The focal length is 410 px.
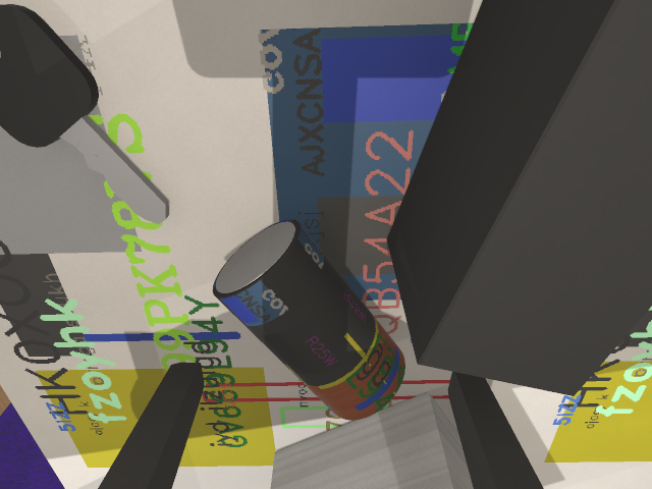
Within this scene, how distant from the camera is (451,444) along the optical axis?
5.20 inches

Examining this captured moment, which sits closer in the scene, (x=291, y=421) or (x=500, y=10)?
(x=500, y=10)

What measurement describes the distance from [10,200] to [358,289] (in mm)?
93

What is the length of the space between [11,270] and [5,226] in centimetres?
1.4

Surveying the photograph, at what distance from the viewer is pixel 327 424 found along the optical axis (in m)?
0.15

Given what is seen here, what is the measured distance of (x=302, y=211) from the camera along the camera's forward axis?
0.10m

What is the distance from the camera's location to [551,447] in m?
0.15

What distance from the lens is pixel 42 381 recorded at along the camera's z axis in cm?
13.8

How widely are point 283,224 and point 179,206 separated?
2.8 centimetres

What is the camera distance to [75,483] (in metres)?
0.17

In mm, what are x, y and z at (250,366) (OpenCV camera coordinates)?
(-25, 40, 134)

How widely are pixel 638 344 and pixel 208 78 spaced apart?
14.6cm

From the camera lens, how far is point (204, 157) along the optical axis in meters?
0.10

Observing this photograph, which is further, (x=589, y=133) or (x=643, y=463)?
(x=643, y=463)

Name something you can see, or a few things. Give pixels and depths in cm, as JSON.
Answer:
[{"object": "key", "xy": [62, 106], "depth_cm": 8.9}, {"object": "block", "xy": [534, 197], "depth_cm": 5.5}, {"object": "battery", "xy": [312, 320], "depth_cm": 9.2}]

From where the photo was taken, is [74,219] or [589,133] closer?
[589,133]

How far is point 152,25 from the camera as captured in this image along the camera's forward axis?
8.4 centimetres

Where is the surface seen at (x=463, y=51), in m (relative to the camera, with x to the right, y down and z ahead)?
(0.029, -0.040, 0.086)
